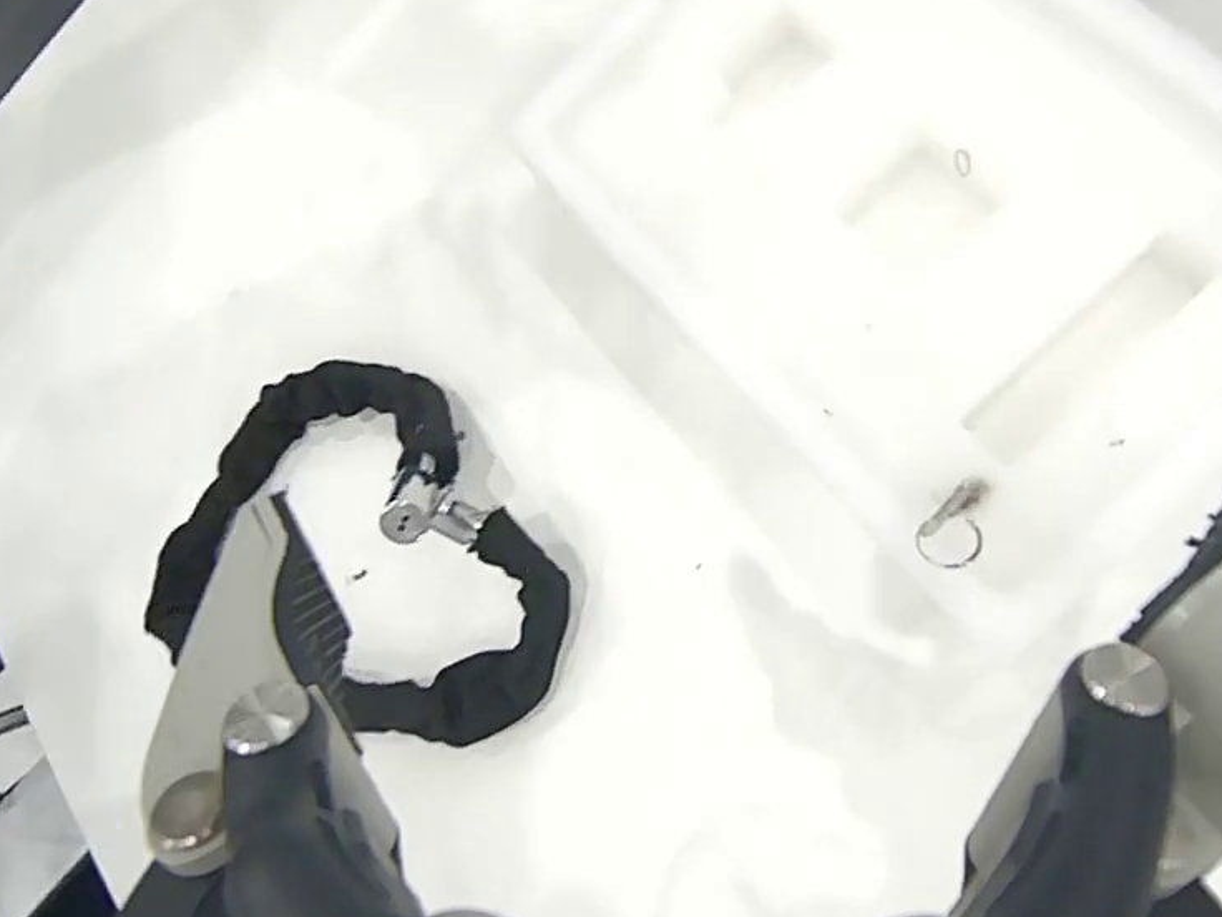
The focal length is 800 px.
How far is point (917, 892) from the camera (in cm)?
28.0
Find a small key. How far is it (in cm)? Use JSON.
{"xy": [947, 520], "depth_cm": 26.9}
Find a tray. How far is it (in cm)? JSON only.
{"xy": [689, 20], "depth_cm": 34.3}
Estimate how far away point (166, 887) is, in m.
0.080
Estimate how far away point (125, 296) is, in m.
0.458
